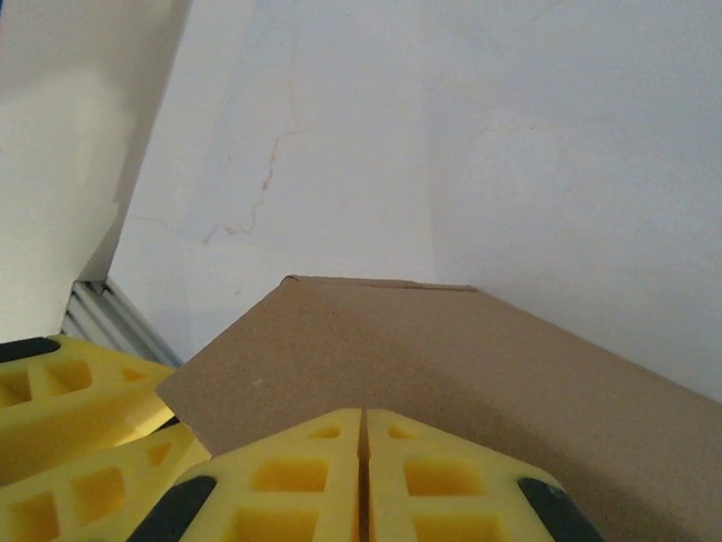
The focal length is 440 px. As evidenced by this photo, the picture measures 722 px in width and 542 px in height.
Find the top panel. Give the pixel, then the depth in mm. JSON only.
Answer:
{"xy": [451, 373], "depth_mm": 115}

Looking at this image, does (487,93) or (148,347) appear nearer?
(487,93)

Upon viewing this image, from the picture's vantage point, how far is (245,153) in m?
0.396

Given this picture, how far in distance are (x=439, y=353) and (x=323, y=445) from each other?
59 mm

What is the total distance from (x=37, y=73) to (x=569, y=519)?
585mm

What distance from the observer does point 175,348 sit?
44.2 cm

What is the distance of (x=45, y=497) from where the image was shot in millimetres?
94

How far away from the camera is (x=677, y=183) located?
21.3 cm

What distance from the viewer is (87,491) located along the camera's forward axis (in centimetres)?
9.9

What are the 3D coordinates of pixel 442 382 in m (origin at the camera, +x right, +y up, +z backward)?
(0.021, -0.028, -0.111)

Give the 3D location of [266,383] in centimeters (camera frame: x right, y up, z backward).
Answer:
(-2.4, -3.0, -11.7)

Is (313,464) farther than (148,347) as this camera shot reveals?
No

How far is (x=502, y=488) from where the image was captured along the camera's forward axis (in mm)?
61

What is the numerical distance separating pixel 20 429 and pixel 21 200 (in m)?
0.502

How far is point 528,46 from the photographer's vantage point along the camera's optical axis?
0.845ft

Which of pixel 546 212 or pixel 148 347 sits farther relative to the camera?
pixel 148 347

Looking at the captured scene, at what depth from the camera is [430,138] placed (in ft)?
0.956

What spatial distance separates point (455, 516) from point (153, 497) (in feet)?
0.251
